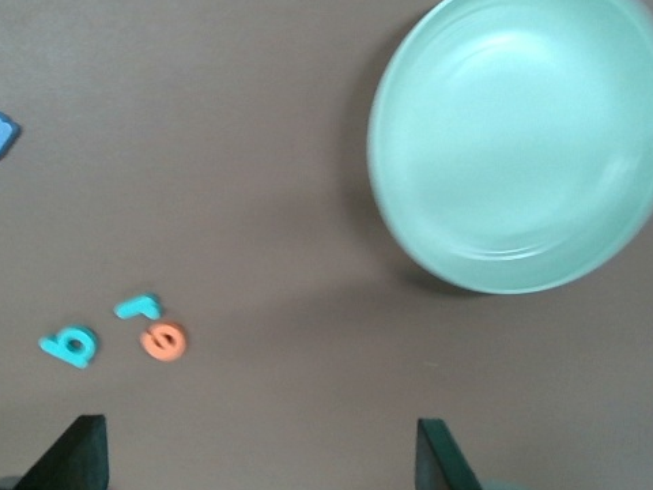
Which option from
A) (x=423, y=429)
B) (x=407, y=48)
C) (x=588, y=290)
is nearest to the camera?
(x=423, y=429)

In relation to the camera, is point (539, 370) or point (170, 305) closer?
point (170, 305)

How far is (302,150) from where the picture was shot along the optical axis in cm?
33.8

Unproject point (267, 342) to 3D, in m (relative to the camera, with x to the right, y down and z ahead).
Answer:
(-0.042, 0.068, 0.367)

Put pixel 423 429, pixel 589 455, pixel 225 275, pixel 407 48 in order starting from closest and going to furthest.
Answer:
pixel 423 429, pixel 407 48, pixel 225 275, pixel 589 455

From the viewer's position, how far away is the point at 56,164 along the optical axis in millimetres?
321

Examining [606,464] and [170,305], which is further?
[606,464]

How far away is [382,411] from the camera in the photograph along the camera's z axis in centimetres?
39.1

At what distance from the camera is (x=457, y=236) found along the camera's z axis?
35.4 centimetres

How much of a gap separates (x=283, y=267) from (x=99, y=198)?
0.127 m

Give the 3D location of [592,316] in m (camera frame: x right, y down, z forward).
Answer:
(0.194, 0.052, 0.393)

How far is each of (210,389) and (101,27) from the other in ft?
0.810

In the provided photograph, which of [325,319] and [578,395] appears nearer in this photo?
[325,319]

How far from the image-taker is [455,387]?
15.47 inches

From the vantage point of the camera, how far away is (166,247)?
0.342 m

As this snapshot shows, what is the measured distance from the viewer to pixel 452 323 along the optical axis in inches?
14.98

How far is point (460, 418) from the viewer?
1.312 ft

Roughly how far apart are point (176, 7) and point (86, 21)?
5.4cm

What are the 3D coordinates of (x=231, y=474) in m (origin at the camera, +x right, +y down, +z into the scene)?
(-0.070, 0.170, 0.387)

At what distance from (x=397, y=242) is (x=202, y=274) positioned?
0.134 m

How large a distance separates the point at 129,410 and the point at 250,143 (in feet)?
0.674

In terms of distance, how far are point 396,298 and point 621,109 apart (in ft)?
0.631

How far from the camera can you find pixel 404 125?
1.088ft
